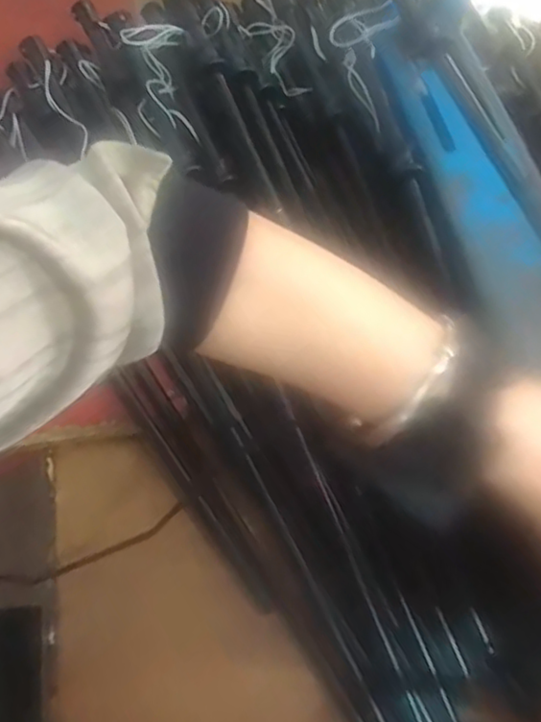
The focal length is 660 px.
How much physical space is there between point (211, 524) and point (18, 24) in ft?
1.787

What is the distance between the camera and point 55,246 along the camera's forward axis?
0.210 metres

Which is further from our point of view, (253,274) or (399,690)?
(399,690)

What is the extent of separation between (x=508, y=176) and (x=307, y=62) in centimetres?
18.7

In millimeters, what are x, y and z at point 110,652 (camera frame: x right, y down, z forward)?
(-97, 169, 431)

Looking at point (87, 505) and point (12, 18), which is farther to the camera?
point (12, 18)

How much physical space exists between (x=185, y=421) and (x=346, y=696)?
0.184 m

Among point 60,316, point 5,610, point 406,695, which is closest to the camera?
point 60,316

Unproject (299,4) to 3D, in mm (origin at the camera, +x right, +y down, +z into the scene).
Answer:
(26, -309, 529)

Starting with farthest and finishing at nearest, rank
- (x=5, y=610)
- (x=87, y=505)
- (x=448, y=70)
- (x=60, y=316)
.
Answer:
(x=5, y=610) → (x=448, y=70) → (x=87, y=505) → (x=60, y=316)

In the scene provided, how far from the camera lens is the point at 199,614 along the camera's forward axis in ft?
1.450

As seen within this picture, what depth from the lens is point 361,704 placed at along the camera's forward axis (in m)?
0.416

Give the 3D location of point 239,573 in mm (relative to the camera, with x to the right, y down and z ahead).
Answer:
(-21, 129, 449)

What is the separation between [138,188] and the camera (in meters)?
0.242

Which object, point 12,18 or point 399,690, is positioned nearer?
point 399,690

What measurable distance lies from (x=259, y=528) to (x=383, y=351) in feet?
0.736

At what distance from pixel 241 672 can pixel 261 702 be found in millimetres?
19

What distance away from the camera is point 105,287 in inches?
8.73

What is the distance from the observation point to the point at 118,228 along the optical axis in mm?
228

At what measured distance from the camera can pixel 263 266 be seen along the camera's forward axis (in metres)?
0.252

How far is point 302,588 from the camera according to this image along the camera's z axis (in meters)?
0.443

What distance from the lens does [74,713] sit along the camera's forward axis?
417 millimetres

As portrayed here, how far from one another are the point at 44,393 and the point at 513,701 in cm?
31.4
